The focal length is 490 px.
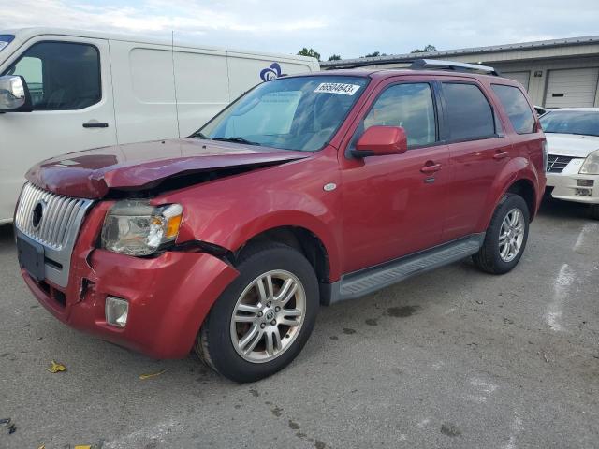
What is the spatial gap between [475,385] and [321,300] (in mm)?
1048

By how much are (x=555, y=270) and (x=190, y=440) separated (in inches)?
161

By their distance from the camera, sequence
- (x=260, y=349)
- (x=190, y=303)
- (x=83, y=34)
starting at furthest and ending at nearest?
(x=83, y=34), (x=260, y=349), (x=190, y=303)

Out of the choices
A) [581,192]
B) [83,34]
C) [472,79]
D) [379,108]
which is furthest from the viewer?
[581,192]

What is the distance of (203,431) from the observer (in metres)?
2.41

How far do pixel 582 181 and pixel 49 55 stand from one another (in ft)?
22.7

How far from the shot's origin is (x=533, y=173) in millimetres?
4789

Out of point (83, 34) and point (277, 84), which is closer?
point (277, 84)

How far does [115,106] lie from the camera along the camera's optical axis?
5840 millimetres

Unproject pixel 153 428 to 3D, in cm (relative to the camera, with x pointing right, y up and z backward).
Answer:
(-72, -101, -243)

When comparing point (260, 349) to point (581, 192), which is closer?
point (260, 349)

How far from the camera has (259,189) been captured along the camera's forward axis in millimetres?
2688

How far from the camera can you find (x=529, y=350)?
331cm

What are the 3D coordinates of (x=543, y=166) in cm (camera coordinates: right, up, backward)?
(248, 59, -502)

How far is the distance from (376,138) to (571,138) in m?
6.06

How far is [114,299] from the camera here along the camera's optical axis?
2391 mm

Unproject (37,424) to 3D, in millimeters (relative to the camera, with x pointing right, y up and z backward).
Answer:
(-1285, -982, -2424)

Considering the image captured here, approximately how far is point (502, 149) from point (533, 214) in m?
1.12

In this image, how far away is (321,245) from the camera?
9.95 feet

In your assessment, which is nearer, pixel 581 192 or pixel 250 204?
pixel 250 204

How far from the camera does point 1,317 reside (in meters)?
3.57

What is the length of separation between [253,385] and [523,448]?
4.66 ft

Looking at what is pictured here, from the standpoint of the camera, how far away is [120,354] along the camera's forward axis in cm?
310
